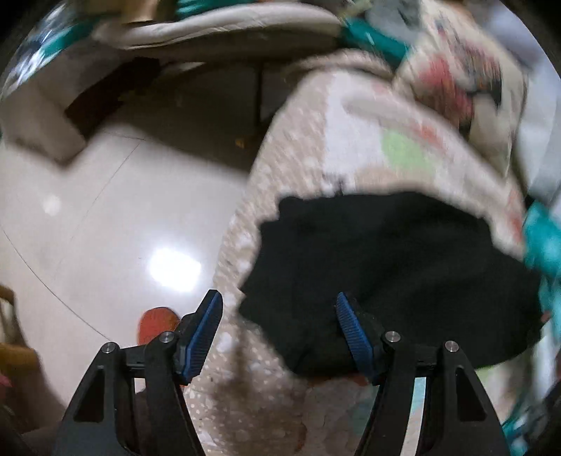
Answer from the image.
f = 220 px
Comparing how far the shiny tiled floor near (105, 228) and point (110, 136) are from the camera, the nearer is the shiny tiled floor near (105, 228).
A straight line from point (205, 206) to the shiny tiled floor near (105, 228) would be 0.307 m long.
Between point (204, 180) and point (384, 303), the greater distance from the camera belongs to point (204, 180).
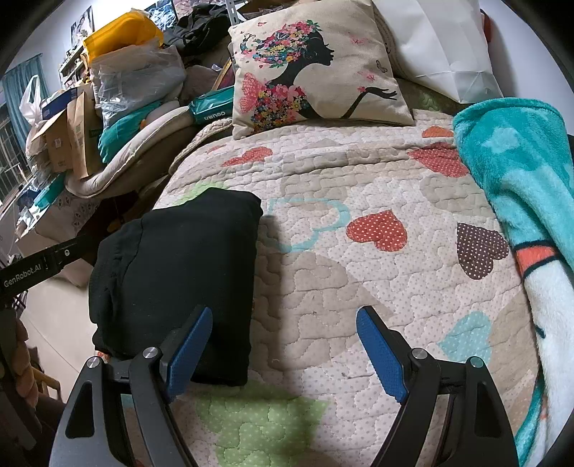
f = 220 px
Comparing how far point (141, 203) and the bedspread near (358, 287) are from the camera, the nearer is the bedspread near (358, 287).
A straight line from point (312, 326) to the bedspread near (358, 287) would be 0.052 m long.
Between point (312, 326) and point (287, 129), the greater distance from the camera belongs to point (287, 129).
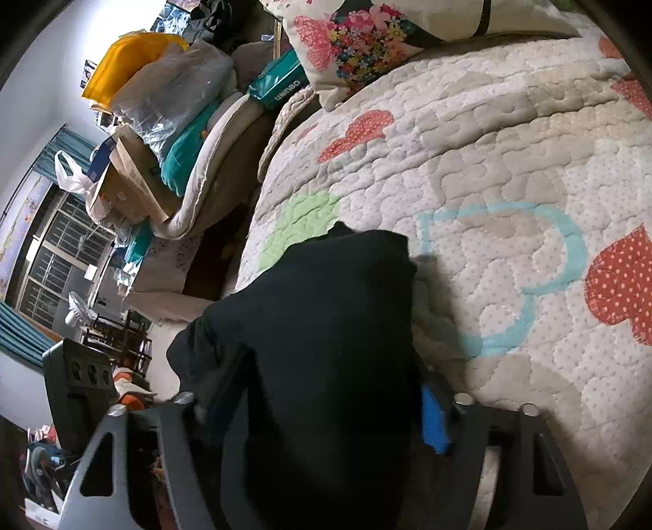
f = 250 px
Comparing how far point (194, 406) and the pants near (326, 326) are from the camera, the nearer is point (194, 406).
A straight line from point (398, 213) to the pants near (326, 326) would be 0.101 m long.
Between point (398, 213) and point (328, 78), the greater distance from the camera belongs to point (328, 78).
